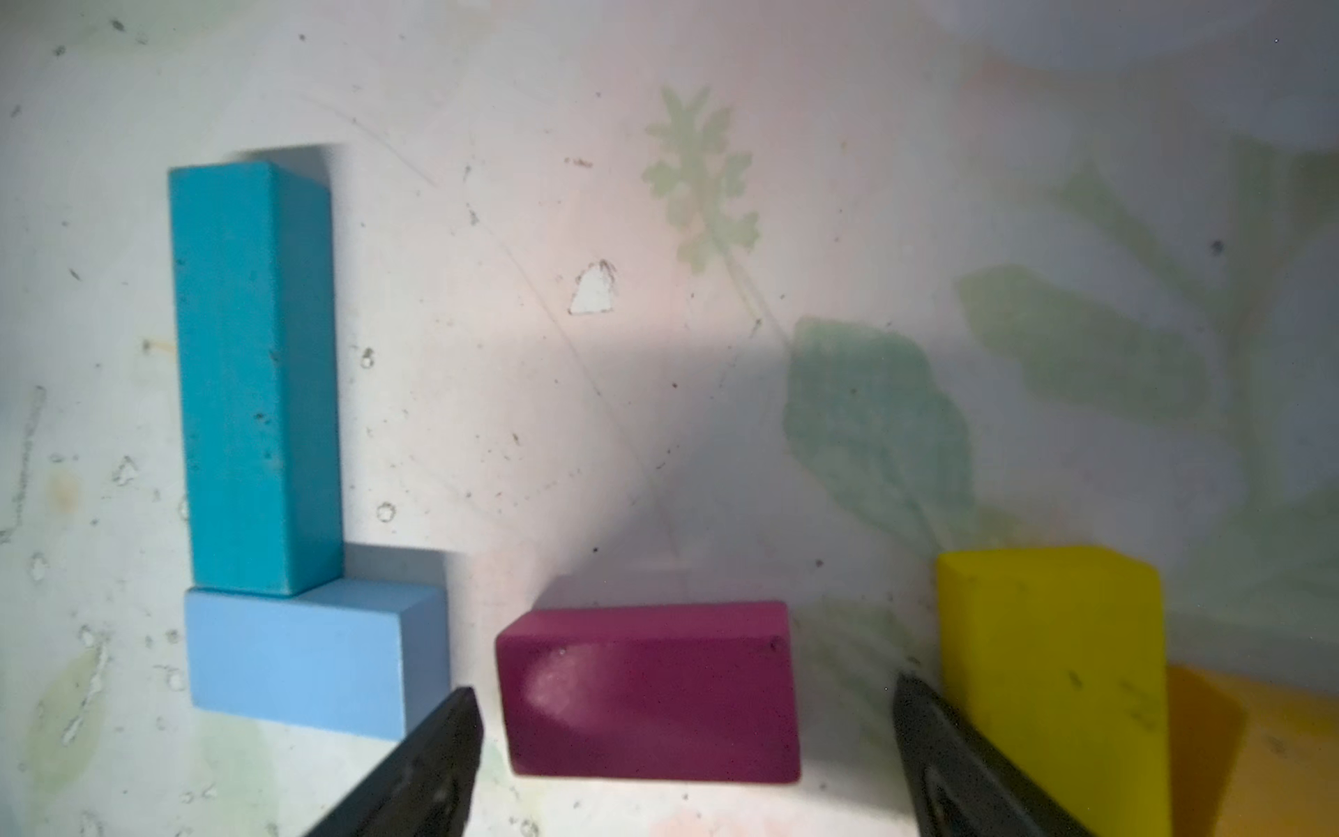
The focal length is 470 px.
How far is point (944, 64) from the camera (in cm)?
8.6
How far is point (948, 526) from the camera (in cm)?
9.1
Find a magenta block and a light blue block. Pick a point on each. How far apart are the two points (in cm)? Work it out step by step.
Magenta block: at (648, 692), depth ≈ 9.0 cm
Light blue block: at (296, 651), depth ≈ 10.4 cm
Offset across the image ≈ 7.9 cm
Depth offset = 10.4 − 9.0 = 1.4 cm
Straight-line distance = √(offset across the image² + depth offset²) = √(7.9² + 1.4²) = 8.0 cm
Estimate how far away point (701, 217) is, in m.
0.097
